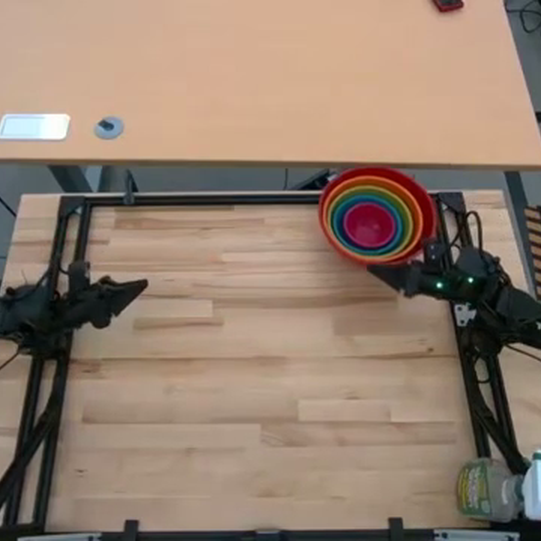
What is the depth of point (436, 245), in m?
0.881
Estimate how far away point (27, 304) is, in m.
0.778
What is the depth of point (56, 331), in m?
0.859
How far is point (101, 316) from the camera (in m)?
0.796
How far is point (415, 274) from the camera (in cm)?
84.9
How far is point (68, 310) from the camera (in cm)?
85.0
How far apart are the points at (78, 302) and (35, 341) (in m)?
0.136
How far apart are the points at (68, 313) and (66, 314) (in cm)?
0.4
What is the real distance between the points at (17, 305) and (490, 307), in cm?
80.9
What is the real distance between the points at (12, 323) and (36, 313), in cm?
8.1
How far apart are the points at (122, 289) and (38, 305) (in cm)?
14.2
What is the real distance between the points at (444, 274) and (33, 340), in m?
0.783
